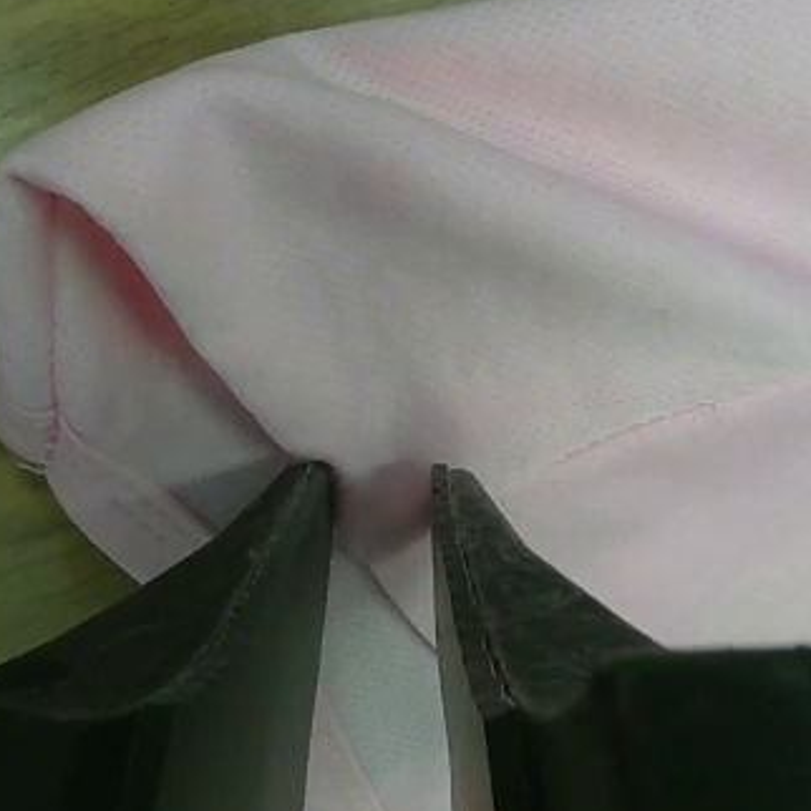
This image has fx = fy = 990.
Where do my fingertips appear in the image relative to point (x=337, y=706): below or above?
Above
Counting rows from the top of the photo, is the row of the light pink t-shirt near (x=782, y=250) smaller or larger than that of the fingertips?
Smaller
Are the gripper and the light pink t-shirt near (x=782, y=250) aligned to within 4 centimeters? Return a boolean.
False
